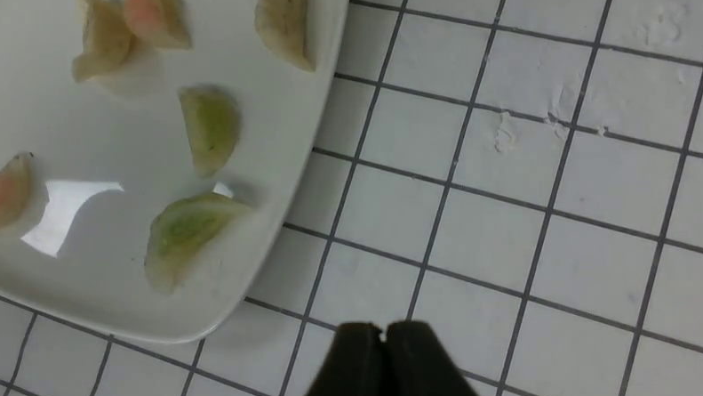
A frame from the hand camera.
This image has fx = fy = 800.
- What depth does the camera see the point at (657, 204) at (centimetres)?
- The camera is 34.7 cm from the point at (657, 204).
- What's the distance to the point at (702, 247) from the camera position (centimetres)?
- That's 33.9 cm.
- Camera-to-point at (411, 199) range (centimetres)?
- It's roughly 37.9 cm from the lens.
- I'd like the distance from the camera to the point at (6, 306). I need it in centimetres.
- That's 43.3 cm.
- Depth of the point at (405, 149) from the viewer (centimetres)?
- Around 38.5 cm.
